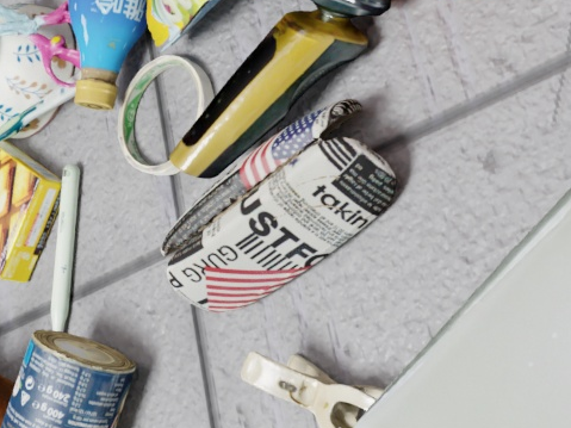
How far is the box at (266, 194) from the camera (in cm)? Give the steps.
Endpoints: (172, 287), (371, 149)
True span ≈ 14.9 cm
Apparent span = sqrt((371 - 172)^2 + (287 - 149)^2) = 242 px
Focal length ≈ 1090 px
Depth = focal length * true span / apparent span = 1090 * 14.9 / 242 = 67.1 cm
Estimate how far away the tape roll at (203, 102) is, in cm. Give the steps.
Endpoints: (186, 56), (137, 170)
True span ≈ 8.8 cm
Apparent span = sqrt((186 - 137)^2 + (170 - 56)^2) = 124 px
Depth = focal length * true span / apparent span = 1090 * 8.8 / 124 = 77.4 cm
